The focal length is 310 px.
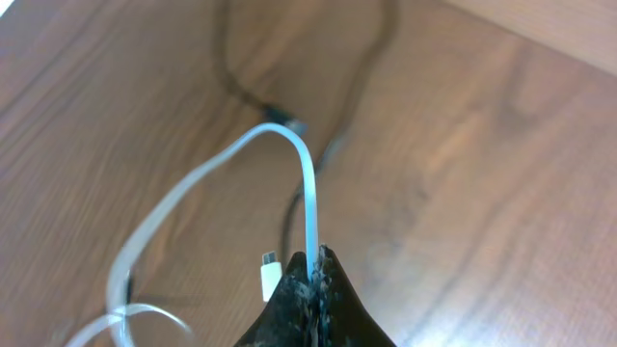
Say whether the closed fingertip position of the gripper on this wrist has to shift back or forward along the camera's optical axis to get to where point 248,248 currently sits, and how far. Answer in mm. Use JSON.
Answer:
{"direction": "forward", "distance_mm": 198}

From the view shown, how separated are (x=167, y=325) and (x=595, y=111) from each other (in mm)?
439

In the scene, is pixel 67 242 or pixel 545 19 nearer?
pixel 545 19

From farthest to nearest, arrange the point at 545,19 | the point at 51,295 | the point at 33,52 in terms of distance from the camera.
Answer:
the point at 33,52 → the point at 51,295 → the point at 545,19

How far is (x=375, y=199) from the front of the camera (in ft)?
0.947

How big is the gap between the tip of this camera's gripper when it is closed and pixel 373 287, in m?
0.200

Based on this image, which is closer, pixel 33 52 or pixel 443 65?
pixel 443 65

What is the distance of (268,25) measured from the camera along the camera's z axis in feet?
1.108

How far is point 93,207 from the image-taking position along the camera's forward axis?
12.53 inches

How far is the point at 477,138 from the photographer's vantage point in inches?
11.41

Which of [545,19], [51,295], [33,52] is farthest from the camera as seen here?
[33,52]

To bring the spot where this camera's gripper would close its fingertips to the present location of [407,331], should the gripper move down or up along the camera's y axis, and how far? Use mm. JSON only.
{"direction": "down", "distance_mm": 100}

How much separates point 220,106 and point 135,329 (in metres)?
0.229

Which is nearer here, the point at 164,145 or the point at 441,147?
the point at 441,147

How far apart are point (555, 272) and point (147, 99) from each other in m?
0.422

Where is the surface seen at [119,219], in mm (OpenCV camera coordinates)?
(-188, 48, 313)

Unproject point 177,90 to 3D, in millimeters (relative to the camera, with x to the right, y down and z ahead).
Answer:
(-137, -88, 335)

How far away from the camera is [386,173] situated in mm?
293

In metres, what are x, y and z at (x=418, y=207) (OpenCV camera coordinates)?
(0.103, 0.032, 0.283)

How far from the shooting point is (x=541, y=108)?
28.9cm

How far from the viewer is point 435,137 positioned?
0.294 meters

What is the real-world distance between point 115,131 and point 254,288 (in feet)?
0.730

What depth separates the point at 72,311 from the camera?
29.9 cm

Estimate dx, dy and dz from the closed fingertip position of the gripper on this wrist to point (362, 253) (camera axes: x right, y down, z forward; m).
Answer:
(0.052, 0.038, 0.186)

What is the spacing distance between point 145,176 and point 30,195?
0.130 metres

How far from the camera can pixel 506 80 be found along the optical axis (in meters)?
0.298

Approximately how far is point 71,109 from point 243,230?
24.2 centimetres
